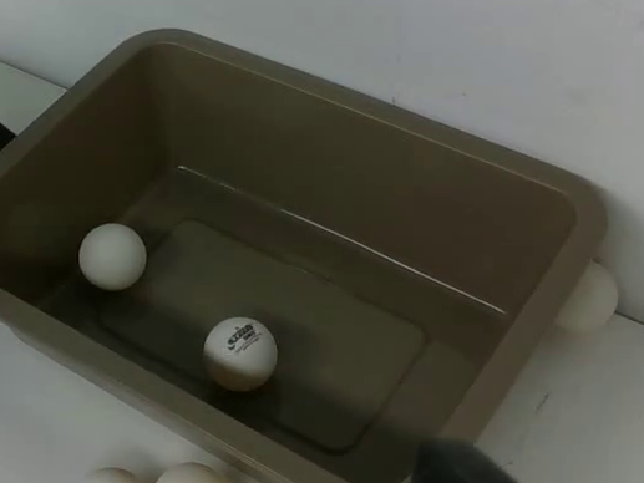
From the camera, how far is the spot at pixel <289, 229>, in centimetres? That's 72 centimetres.
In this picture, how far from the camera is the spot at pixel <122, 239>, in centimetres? Estimated at 66 centimetres.
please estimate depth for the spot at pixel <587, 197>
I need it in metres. Somewhere near 0.60 metres.
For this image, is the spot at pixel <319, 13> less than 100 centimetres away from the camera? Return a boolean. True
